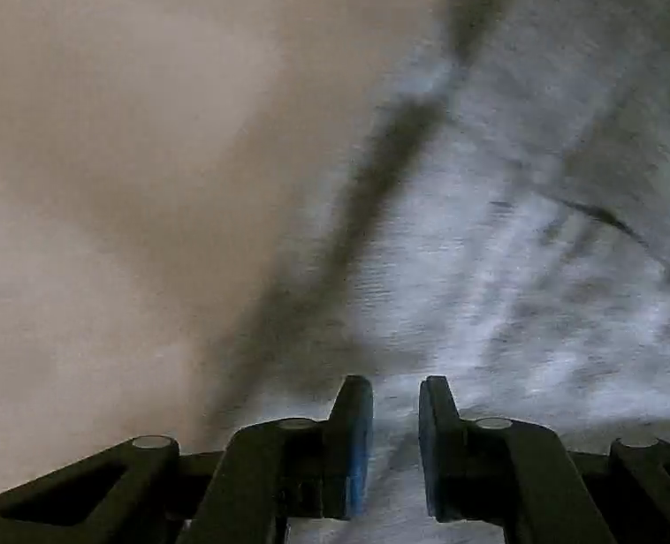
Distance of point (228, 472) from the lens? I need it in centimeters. 8.7 cm
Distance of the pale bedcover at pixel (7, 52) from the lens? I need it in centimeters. 21.9 cm
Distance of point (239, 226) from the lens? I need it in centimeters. 19.3 cm
